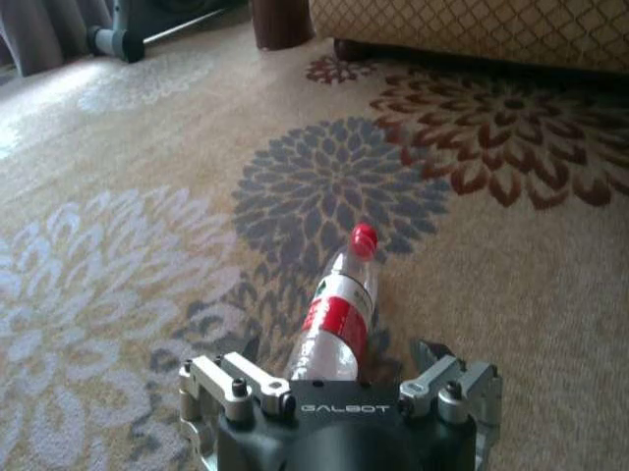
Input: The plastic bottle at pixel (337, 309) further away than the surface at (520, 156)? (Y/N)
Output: N.
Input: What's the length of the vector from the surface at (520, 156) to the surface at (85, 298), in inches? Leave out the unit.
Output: 26.2
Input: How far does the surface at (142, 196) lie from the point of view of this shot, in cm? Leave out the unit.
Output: 58.1
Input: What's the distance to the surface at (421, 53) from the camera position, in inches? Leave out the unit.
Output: 33.5
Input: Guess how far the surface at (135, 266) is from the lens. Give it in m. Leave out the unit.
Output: 0.463
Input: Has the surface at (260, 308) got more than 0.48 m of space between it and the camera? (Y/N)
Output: N.
